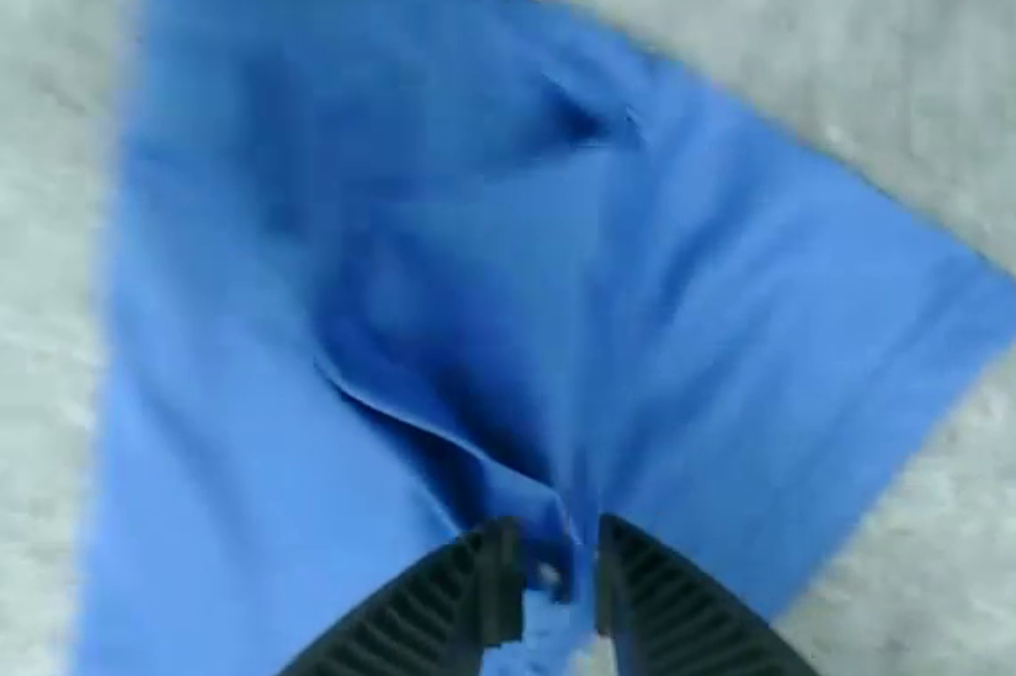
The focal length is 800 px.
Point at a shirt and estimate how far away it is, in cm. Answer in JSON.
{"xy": [748, 331], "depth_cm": 18.9}
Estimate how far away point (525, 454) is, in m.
0.185
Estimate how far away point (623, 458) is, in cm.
19.7
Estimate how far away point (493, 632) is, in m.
0.120
